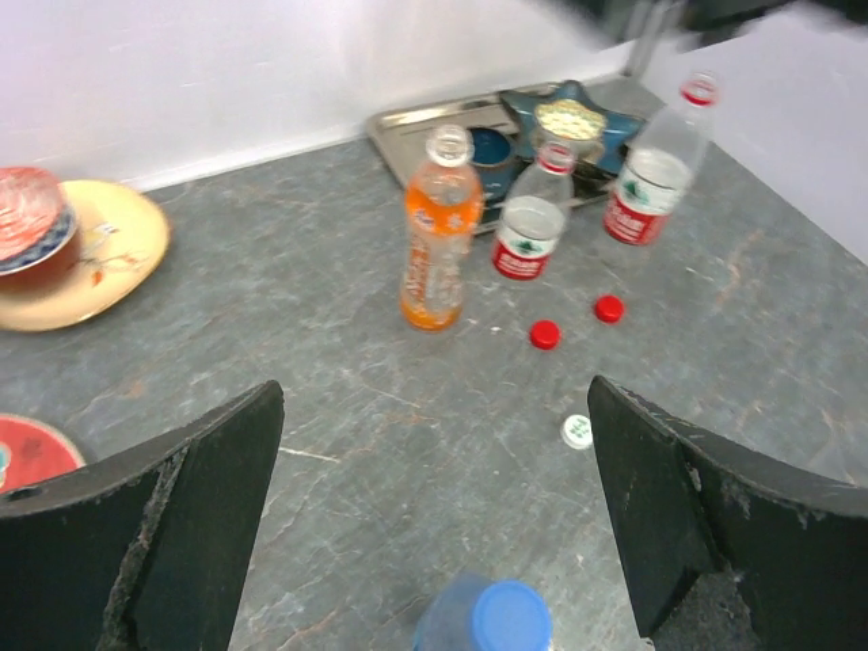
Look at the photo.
**To make 'the blue cap seen at [510, 620] is ___ the camera than the red cap seen at [544, 332]' true, which would you put in the blank, farther from or closer to?**
closer to

**Suppose a lens blur is added that grows stronger with distance from the camera. Which of the orange-liquid bottle seen at [444, 193] or the blue cap seen at [510, 620] would be less blurred?**
the blue cap

**Would a sideways shift to the camera's right take the gripper away from or toward the red cap seen at [544, 332]?**
toward

**Sweeping a ruler's edge bottom-to-top across the picture, which object does it meet first, the orange-liquid bottle seen at [444, 193] or the red cap seen at [544, 332]?**
the red cap

